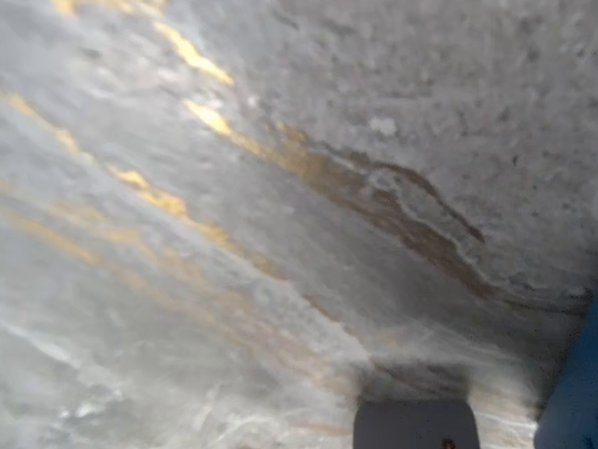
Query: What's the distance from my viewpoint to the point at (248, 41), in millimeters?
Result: 69
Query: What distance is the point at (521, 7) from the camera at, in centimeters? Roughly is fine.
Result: 6
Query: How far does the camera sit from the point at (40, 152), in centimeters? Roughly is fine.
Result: 8
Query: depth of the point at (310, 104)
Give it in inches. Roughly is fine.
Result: 3
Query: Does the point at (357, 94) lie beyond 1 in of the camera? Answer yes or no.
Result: yes
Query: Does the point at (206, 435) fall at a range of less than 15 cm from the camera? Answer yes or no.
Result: yes
